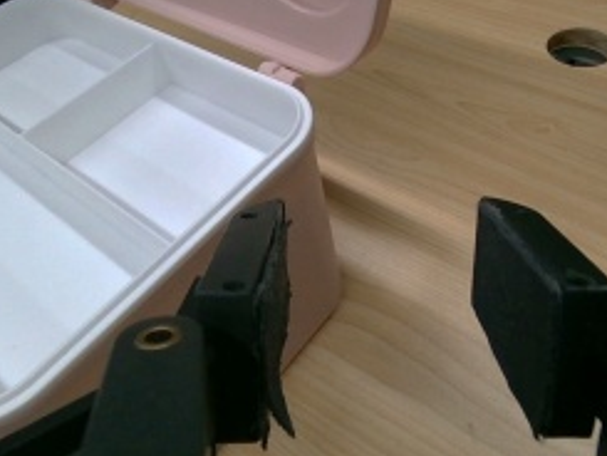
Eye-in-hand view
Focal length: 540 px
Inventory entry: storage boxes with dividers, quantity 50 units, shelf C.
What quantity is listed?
The listed quantity is 50 units.

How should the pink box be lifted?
Close its lid first, then support it from below and keep it level.

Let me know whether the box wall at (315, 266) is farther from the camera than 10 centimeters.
Yes

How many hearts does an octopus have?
An octopus has three hearts.

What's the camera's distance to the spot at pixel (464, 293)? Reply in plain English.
Looks like 29.0 centimeters.

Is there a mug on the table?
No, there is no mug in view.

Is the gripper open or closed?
It's open.

